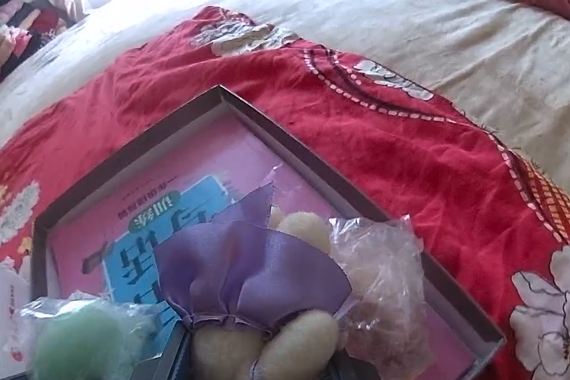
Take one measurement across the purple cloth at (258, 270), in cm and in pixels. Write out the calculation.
Real size ~ 4.7 cm
Edges: (178, 313), (309, 244)
Size in the image = sqrt((309 - 178)**2 + (313 - 244)**2) = 148 px
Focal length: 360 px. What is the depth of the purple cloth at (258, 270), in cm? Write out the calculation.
Distance from the camera = focal length * real size / size in the image = 360 * 4.7 / 148 = 11.4 cm
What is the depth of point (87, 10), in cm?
190.3
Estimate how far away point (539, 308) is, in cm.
13.6
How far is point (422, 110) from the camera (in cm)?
23.1
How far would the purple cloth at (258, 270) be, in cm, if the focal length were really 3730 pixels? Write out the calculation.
Distance from the camera = focal length * real size / size in the image = 3730 * 4.7 / 148 = 118.5 cm
